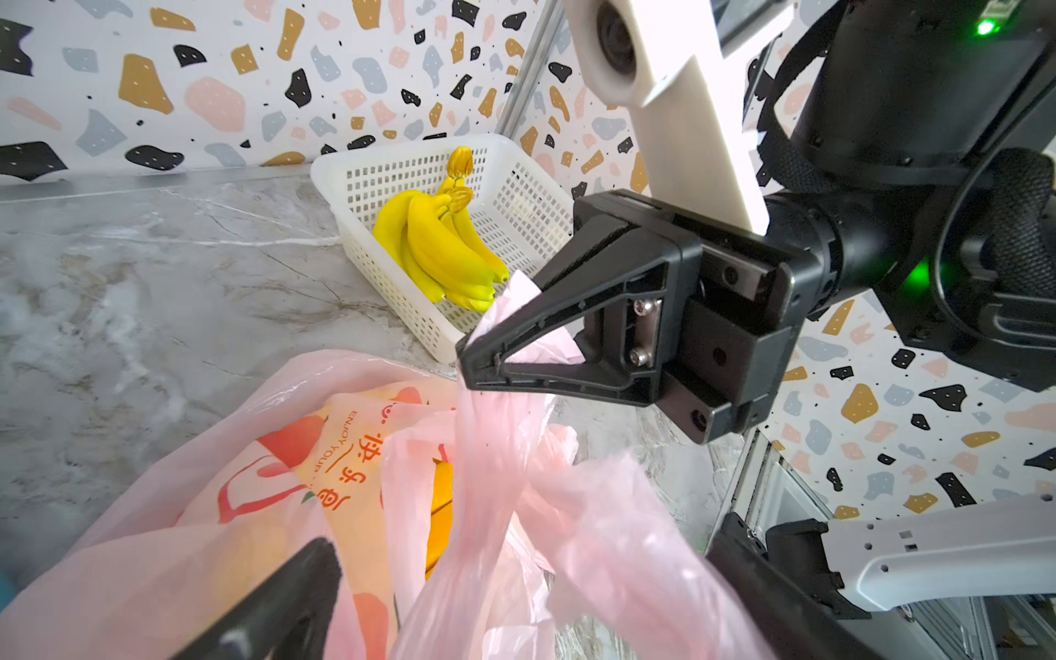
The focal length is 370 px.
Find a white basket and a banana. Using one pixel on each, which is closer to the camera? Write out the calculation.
White basket: at (518, 207), depth ≈ 62.1 cm
Banana: at (441, 253), depth ≈ 41.1 cm
Compare the depths: 41.1 < 62.1
Answer: banana
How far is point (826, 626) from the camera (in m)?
0.063
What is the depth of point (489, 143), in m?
0.571
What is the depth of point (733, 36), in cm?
10.0
